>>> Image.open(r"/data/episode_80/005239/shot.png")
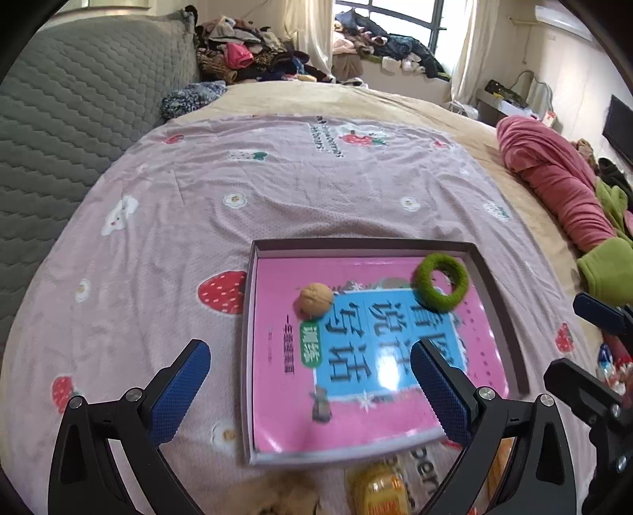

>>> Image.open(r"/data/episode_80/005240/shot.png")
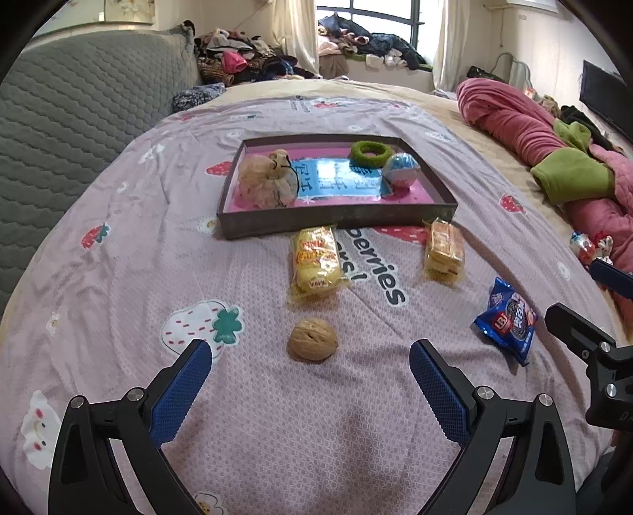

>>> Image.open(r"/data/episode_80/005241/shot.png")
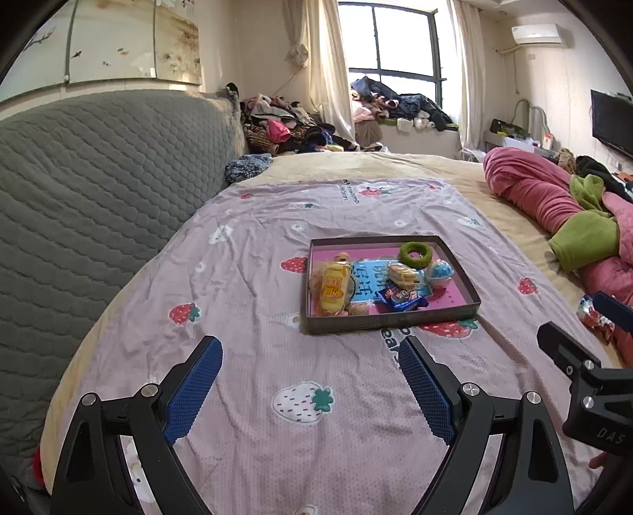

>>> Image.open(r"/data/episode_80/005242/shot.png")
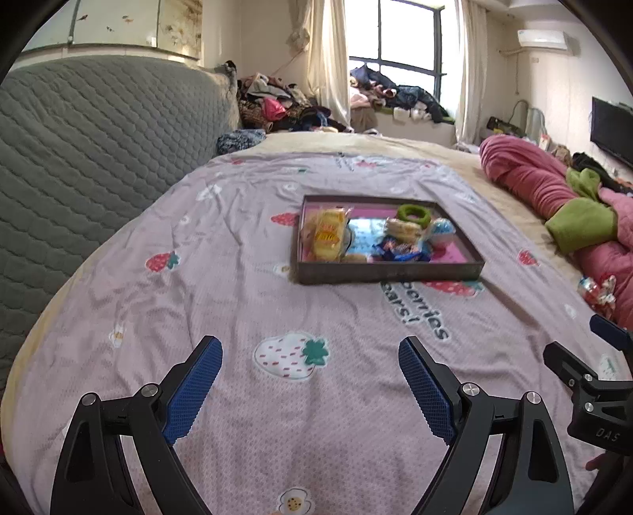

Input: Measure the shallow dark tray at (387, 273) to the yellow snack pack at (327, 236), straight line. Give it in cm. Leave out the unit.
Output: 10.2
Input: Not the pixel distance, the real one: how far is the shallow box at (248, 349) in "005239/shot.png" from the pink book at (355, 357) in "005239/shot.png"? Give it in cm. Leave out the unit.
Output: 10.4
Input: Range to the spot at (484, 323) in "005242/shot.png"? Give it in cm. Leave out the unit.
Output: 26.0
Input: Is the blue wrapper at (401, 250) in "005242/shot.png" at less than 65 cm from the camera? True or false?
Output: True.
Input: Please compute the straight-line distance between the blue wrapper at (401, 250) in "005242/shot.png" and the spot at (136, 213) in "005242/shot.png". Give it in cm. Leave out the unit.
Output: 69.5
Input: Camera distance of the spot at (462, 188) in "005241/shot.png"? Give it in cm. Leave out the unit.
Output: 90.7
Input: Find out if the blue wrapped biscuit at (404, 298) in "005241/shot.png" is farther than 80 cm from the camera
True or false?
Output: False.
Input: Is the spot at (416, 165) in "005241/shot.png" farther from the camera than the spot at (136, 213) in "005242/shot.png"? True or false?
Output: True.
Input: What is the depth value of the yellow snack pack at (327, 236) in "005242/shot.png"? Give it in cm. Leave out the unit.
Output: 35.0
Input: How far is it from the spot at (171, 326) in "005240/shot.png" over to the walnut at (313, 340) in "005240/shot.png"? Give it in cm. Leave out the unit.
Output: 13.0
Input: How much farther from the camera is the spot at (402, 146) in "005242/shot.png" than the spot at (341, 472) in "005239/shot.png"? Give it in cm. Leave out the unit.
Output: 105.1
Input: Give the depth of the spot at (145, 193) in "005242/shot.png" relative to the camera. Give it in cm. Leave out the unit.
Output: 60.0
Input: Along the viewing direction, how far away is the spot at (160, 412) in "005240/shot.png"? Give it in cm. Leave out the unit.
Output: 6.0
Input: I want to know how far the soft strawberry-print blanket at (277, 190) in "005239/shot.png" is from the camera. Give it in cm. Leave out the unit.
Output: 35.9
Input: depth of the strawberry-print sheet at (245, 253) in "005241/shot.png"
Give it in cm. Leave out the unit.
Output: 56.5
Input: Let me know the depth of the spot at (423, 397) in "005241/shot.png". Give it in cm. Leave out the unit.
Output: 8.3
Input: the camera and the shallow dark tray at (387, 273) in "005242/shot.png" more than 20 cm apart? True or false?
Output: True.
